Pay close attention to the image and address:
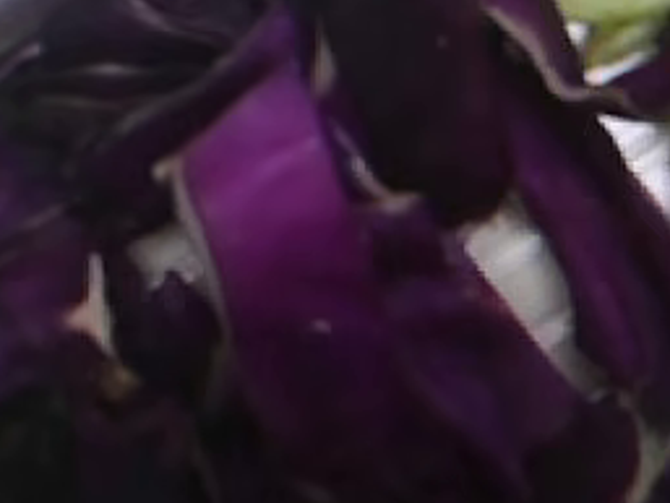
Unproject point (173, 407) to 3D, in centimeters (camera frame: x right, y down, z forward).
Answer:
(-1.8, 1.7, 14.4)

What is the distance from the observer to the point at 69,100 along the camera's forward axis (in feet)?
0.439

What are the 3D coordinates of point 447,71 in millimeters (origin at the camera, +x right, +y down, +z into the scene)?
(11, -18, 129)

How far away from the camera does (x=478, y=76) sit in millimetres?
131

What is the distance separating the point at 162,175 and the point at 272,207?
14 mm

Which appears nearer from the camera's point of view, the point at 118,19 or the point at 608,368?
the point at 118,19

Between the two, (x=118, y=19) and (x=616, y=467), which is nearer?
(x=118, y=19)

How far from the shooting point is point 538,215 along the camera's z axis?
15.0 centimetres

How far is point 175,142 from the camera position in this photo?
0.134 m

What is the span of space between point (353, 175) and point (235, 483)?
0.038 metres

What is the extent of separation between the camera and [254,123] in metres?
0.126

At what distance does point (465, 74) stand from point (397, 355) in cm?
3.3

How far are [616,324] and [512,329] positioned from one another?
0.041ft

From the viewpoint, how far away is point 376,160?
133mm

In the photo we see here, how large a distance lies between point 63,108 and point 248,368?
34 millimetres

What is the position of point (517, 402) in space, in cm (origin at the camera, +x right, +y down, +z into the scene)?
(2.2, 1.8, 15.1)

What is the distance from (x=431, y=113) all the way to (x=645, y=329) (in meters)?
0.040

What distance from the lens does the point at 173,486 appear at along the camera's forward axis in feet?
0.469

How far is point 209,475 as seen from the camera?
0.473 feet

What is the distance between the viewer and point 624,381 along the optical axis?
0.152 metres
